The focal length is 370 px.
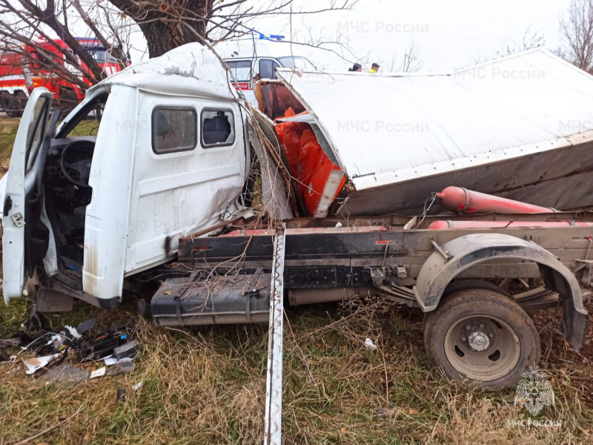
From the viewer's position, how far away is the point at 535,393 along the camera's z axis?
2691 millimetres

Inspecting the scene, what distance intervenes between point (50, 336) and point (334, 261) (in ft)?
8.82

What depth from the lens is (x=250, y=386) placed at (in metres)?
2.75

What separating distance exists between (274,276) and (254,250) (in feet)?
1.71

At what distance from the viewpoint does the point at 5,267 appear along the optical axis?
2773mm

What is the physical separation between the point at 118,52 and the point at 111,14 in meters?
0.47

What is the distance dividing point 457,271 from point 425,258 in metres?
0.38

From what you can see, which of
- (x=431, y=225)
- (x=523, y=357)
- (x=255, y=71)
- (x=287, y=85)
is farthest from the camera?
(x=255, y=71)

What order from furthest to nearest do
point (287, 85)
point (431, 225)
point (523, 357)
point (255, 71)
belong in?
point (255, 71)
point (287, 85)
point (431, 225)
point (523, 357)

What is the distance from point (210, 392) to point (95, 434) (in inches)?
30.0

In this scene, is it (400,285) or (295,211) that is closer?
(400,285)

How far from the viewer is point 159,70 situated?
2.97m

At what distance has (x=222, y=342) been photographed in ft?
10.8

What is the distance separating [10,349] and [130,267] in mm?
1486

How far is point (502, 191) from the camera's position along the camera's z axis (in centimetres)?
393

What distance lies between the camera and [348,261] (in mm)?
3061

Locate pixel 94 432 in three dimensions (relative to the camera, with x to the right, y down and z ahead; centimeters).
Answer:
(-134, 139, 246)

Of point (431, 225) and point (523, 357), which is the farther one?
point (431, 225)

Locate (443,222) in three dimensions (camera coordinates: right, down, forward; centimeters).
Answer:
(127, 0, 321)

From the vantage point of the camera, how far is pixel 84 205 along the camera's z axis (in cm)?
354

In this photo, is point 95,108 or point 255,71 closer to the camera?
point 95,108

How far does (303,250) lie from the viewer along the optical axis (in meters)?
3.11

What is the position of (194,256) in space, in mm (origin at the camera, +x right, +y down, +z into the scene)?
(-889, 301, 3232)
